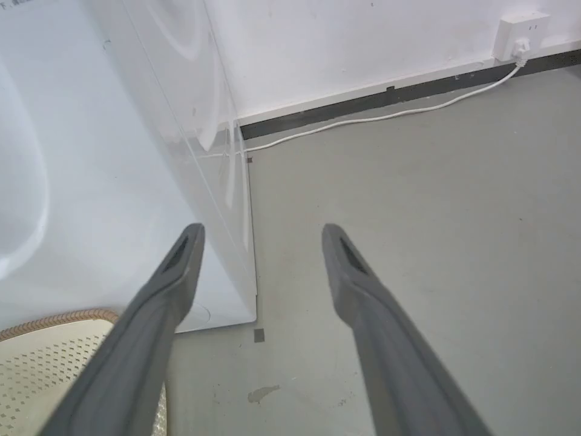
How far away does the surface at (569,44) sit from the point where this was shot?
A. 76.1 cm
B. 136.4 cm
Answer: A
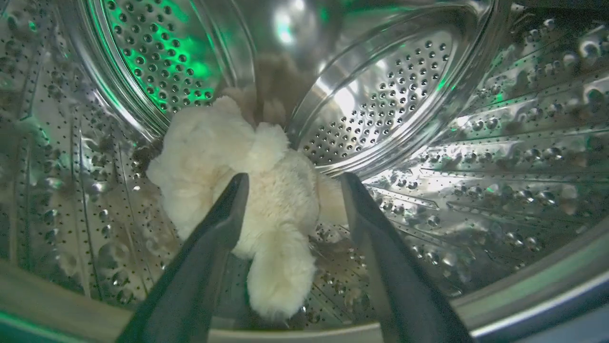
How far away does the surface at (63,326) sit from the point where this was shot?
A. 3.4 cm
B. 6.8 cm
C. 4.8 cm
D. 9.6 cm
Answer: D
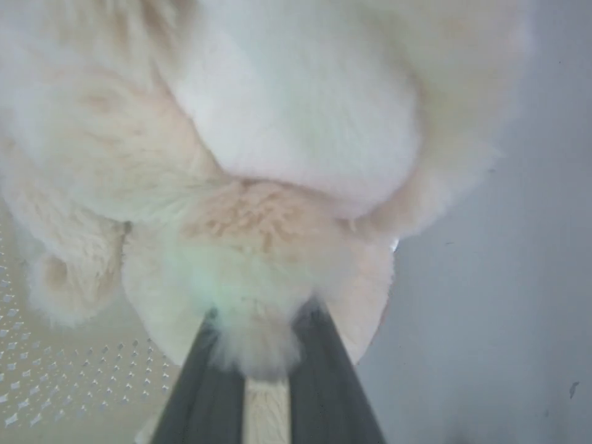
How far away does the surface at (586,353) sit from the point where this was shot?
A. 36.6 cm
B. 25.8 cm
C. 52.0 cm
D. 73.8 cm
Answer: C
